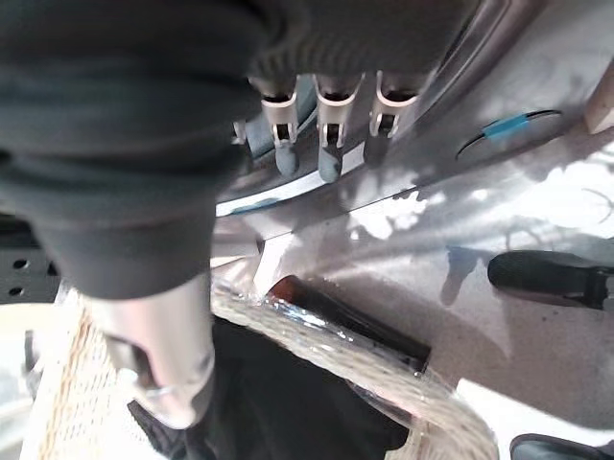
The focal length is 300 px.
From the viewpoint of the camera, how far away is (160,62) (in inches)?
1.83

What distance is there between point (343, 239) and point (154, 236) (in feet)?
2.706

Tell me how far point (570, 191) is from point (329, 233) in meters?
0.538

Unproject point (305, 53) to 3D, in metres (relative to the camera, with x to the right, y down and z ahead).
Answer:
(0.003, -0.042, 0.067)

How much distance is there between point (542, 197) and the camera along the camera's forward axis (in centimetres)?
54.6

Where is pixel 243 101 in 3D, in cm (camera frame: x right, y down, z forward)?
(-1.0, -2.8, 5.9)

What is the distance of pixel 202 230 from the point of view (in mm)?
68

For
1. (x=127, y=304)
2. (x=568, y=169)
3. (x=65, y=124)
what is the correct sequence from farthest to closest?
(x=568, y=169)
(x=127, y=304)
(x=65, y=124)

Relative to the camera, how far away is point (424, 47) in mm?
69

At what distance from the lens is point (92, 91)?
1.76 inches

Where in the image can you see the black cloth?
(287, 412)

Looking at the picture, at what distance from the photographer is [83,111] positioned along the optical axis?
45mm

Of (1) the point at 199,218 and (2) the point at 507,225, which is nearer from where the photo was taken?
(1) the point at 199,218

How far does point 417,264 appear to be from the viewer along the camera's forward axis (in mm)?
700

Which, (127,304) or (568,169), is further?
(568,169)

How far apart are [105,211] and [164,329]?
1.37 inches

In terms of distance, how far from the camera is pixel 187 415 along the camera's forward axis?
0.306 ft
